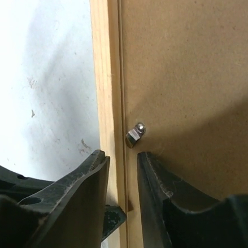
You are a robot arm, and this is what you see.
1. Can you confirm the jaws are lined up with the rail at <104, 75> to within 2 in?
Yes
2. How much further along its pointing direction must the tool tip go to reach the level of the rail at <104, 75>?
Roughly 1.6 in
